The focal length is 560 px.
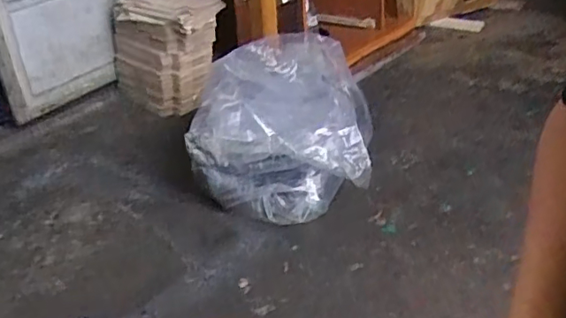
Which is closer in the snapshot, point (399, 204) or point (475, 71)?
point (399, 204)

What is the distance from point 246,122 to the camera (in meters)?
1.26

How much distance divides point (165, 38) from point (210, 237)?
76.8 cm

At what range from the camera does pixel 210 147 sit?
1267 millimetres

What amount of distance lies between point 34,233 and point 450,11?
6.772 ft

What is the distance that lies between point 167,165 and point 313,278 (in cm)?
74.2

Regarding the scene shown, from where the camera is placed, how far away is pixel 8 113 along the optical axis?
180.0cm

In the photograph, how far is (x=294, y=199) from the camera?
4.375 ft

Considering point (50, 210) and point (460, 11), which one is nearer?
point (50, 210)

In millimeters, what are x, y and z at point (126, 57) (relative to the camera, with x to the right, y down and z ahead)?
(-530, -344, 1901)

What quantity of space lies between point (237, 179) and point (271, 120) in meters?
0.17

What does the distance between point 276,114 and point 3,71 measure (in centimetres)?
89.9

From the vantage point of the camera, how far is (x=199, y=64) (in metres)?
1.89

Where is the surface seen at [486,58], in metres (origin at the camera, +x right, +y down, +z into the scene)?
(0.842, -0.414, 2.311)

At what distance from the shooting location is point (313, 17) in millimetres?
2017

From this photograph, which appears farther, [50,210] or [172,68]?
[172,68]

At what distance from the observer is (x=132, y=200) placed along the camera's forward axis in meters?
1.47

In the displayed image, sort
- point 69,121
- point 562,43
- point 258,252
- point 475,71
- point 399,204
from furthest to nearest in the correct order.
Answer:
point 562,43 > point 475,71 > point 69,121 > point 399,204 > point 258,252

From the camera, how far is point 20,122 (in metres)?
1.79

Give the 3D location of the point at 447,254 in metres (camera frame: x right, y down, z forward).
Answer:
(0.370, 0.216, 1.261)

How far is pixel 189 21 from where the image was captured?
69.23 inches

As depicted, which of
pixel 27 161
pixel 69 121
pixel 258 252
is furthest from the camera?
pixel 69 121

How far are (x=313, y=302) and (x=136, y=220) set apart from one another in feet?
1.71
